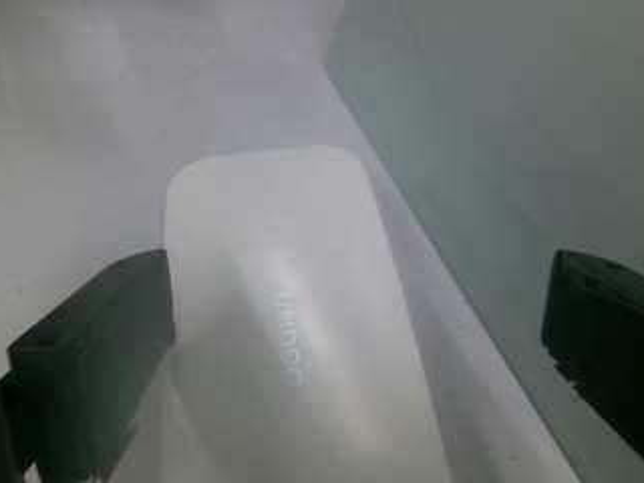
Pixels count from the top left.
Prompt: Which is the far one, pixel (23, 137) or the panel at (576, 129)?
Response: Pixel (23, 137)

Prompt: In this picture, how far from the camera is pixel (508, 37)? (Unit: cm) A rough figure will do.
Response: 11cm

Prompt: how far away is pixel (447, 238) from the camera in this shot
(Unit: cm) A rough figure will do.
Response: 14cm

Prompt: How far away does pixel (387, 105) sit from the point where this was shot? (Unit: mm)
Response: 159mm

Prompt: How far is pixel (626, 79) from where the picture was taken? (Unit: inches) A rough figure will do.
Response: 4in

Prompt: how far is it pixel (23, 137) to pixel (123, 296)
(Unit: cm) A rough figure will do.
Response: 14cm

